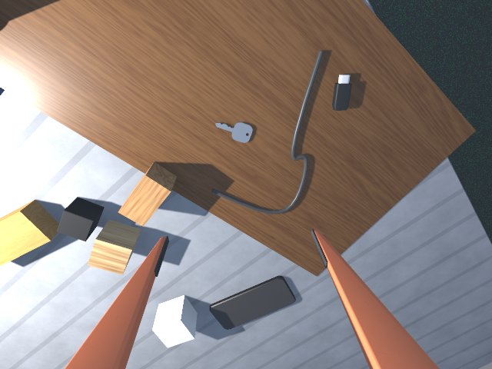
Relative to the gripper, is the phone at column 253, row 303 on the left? no
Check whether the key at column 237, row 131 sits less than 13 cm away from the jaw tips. no
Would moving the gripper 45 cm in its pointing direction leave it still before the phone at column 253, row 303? no
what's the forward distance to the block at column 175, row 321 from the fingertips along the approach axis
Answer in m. 0.158 m
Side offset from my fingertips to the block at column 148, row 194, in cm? 11.0 cm to the left
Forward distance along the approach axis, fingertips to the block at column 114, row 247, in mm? 161 mm
